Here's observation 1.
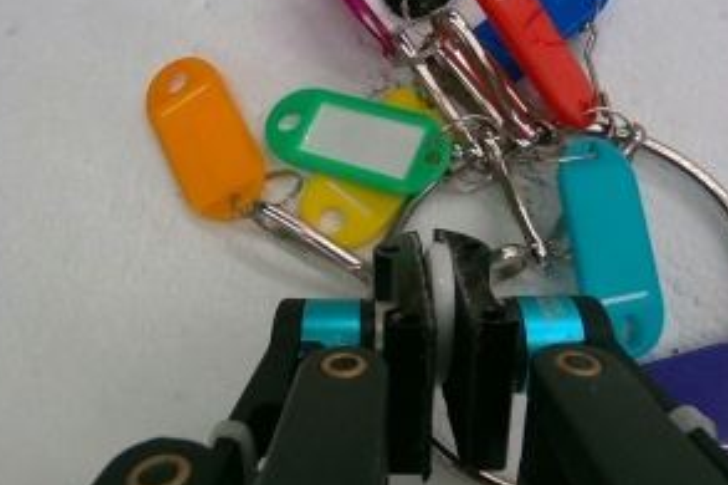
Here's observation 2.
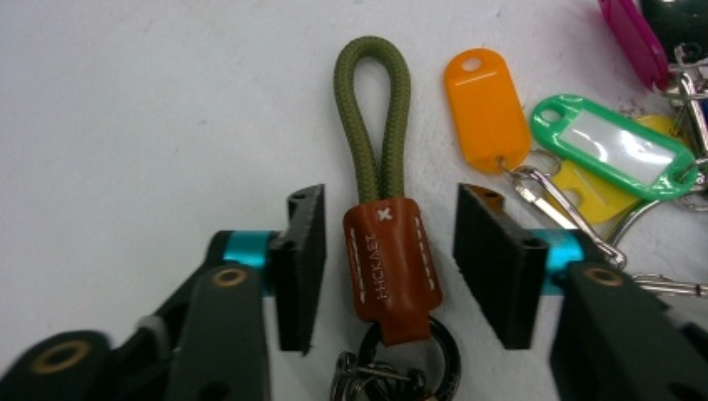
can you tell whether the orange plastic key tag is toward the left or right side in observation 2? right
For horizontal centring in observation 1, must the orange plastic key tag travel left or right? right
